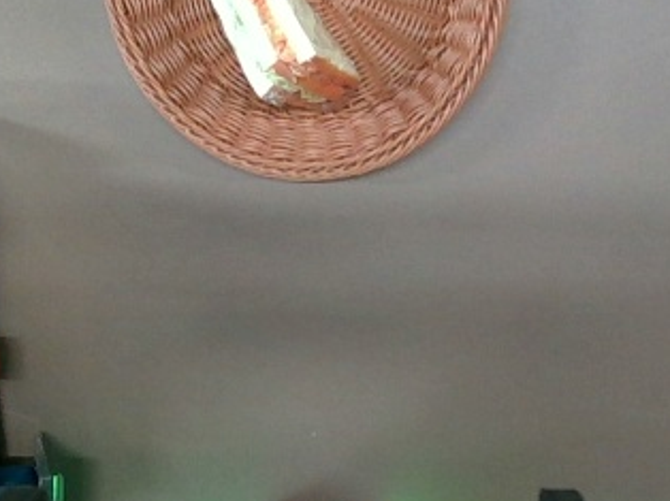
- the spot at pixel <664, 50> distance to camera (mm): 633
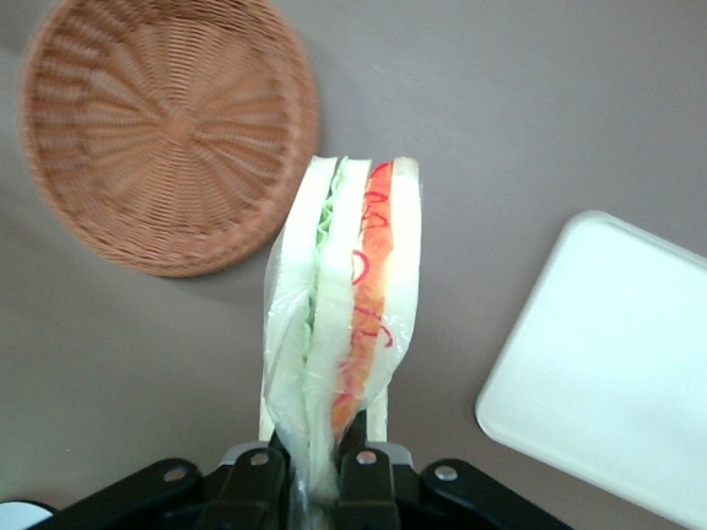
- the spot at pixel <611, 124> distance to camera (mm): 473
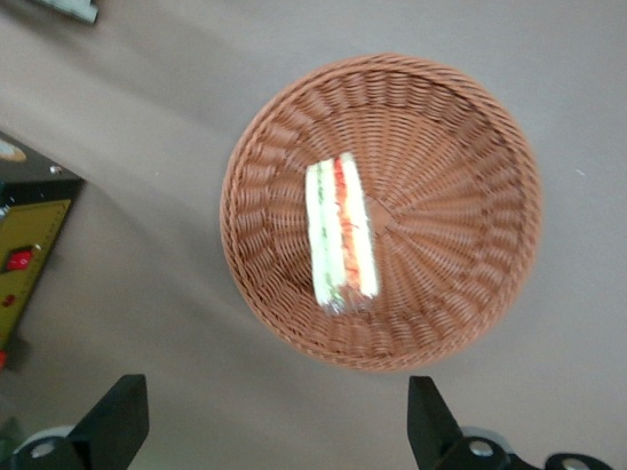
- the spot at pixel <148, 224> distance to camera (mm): 478
